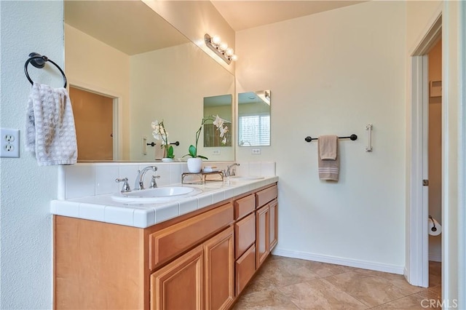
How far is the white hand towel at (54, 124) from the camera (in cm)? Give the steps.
Opposite edges: (51, 86), (51, 165)
Physical size ≈ 31.4 cm
Apparent size = 165 - 86 = 79 px
Focal length ≈ 230 px
Depth = focal length × physical size / apparent size = 230 × 31.4 / 79 = 91.4 cm
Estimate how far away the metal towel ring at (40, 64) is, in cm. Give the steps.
Opposite edges: (24, 73), (65, 73)
Physical size ≈ 16.7 cm
Apparent size = 65 - 24 = 41 px
Depth = focal length × physical size / apparent size = 230 × 16.7 / 41 = 93.7 cm
